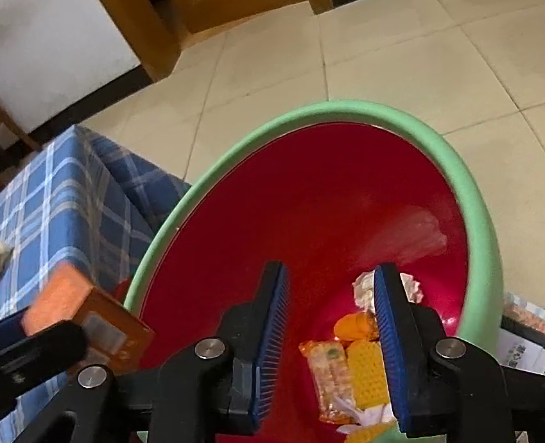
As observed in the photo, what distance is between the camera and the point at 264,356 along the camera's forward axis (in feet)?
0.288

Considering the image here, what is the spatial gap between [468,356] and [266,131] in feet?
0.776

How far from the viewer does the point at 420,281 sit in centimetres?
38.4

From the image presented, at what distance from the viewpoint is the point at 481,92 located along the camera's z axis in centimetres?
90.8

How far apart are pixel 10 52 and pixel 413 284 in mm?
2317

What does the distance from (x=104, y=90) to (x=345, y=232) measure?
200.5 centimetres

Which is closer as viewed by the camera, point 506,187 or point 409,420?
point 409,420

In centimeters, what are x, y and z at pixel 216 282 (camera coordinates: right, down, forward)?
(-4.9, 5.2, 33.7)

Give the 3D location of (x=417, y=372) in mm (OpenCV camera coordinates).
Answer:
(29, 33, 76)

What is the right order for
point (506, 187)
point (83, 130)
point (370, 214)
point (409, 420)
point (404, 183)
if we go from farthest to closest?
point (506, 187) > point (83, 130) > point (370, 214) > point (404, 183) > point (409, 420)

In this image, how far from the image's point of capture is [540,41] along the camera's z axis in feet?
2.973

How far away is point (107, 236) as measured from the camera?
0.412 meters

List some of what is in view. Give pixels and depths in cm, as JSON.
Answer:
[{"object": "bin", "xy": [484, 218], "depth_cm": 16.2}, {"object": "white paper wad", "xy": [362, 286], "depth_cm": 41.2}]

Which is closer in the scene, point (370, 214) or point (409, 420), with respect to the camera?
point (409, 420)

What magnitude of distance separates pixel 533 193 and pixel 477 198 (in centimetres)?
68.2

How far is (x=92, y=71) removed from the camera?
6.119 ft

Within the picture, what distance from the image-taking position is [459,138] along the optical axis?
86.4cm

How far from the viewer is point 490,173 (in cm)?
77.0
